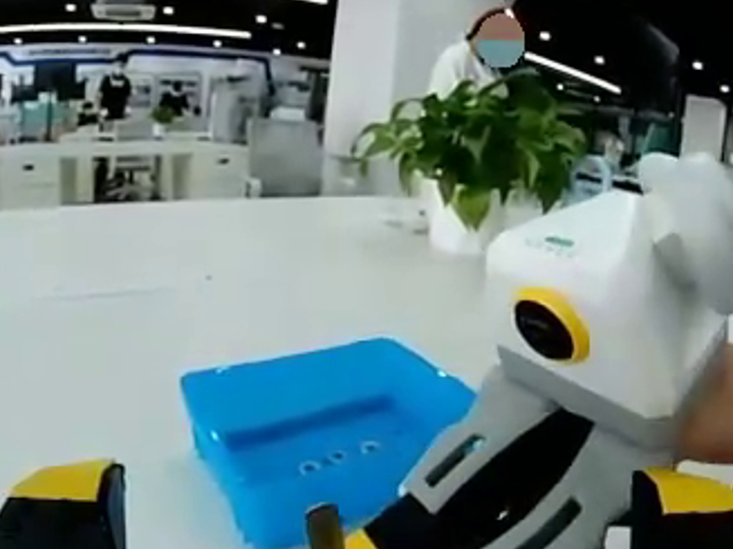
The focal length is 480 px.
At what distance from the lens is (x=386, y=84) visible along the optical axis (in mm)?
2972

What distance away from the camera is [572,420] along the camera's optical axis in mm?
153

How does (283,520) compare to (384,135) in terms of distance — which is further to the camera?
(384,135)

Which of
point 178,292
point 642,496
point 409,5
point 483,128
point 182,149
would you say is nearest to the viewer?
point 642,496

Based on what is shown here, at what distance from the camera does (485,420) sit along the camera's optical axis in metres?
0.17

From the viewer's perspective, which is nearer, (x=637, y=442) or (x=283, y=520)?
(x=637, y=442)

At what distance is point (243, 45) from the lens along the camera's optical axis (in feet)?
14.78

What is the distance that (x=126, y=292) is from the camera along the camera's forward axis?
0.53 metres

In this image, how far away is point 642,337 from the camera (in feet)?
0.35

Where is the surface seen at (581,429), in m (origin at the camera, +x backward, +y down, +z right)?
(-0.151, 0.057, 0.076)

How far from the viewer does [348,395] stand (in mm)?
356

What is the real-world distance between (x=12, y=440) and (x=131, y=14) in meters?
5.24

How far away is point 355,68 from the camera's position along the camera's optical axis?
3275mm

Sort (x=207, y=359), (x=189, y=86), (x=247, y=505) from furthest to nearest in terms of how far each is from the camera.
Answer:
1. (x=189, y=86)
2. (x=207, y=359)
3. (x=247, y=505)

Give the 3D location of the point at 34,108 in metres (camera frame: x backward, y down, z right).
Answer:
(-3.724, -1.616, -3.407)

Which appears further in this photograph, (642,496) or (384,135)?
(384,135)

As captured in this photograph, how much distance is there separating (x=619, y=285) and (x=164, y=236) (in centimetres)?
79.9

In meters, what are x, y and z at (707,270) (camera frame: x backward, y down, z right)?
(-0.103, 0.000, 0.091)

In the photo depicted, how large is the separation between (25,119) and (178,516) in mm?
5111

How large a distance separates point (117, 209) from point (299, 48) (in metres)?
4.32

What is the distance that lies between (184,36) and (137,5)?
673mm

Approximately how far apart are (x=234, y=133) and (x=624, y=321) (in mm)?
3193

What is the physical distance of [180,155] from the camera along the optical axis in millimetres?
2640
